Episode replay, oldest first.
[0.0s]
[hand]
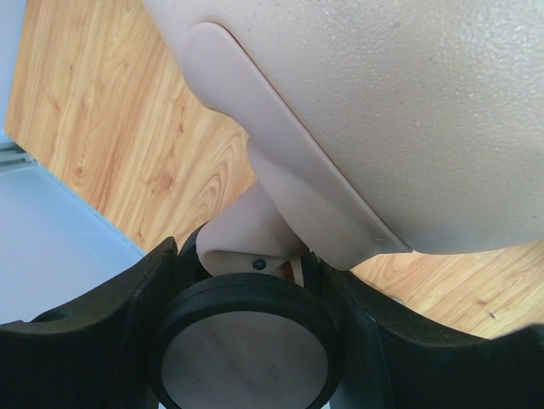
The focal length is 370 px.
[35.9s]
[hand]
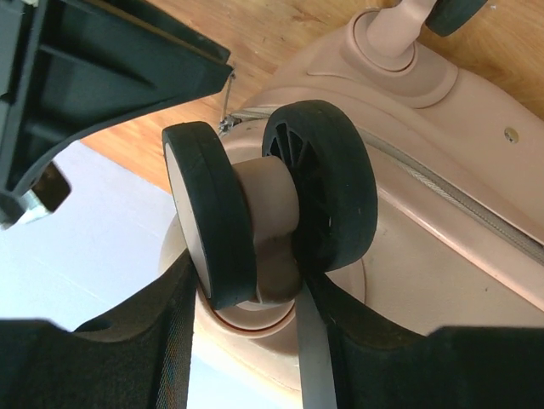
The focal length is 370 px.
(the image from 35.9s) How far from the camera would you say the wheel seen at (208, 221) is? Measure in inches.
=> It's 3.9 inches away.
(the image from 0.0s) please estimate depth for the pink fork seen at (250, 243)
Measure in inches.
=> Roughly 4.6 inches from the viewpoint.
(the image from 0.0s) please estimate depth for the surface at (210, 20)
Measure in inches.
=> 3.1 inches or so.
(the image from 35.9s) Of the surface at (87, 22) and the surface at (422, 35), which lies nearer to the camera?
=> The surface at (87, 22) is closer.
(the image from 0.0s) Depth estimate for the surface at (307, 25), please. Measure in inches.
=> That's 2.9 inches.
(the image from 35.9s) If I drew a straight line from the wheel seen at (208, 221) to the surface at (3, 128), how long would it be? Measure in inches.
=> About 5.2 inches apart.
